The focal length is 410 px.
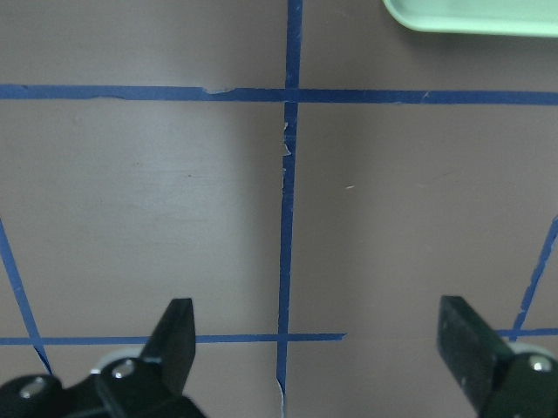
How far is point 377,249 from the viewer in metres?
0.362

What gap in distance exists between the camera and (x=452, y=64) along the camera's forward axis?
0.293 meters

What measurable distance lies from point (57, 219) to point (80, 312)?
9.8cm

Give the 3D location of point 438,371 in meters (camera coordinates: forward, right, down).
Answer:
(0.438, 0.164, 0.176)

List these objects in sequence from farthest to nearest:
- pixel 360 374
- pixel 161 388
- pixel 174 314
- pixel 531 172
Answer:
pixel 360 374 → pixel 531 172 → pixel 174 314 → pixel 161 388

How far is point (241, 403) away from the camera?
44.5 cm

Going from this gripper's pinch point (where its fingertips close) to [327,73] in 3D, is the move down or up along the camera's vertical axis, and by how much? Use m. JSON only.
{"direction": "up", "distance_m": 0.134}

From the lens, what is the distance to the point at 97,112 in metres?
0.294

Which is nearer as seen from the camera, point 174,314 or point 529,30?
point 174,314

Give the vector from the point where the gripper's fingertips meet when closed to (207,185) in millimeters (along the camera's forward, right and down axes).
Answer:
(165, -74, -56)

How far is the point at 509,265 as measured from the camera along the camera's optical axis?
0.377 m

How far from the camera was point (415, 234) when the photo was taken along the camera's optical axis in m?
0.357

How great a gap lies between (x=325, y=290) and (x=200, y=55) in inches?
8.98

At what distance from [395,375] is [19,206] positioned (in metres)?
0.393

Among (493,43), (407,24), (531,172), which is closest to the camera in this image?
(407,24)

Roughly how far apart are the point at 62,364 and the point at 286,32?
1.236 feet

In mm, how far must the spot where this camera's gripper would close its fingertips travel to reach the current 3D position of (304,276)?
213

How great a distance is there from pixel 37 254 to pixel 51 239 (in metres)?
0.021

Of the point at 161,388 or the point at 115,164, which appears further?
the point at 115,164

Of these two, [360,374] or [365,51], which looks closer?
[365,51]

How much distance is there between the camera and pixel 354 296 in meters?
0.385

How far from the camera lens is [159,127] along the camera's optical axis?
301 millimetres

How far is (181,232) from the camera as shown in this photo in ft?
1.122

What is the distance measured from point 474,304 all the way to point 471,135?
6.88 inches

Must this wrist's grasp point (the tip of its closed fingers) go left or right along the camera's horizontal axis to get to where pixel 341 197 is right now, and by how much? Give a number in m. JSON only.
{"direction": "right", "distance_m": 0.034}

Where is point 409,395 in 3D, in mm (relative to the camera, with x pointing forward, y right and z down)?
(454, 137, 210)

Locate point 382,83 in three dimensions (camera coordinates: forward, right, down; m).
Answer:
(0.296, 0.070, -0.090)
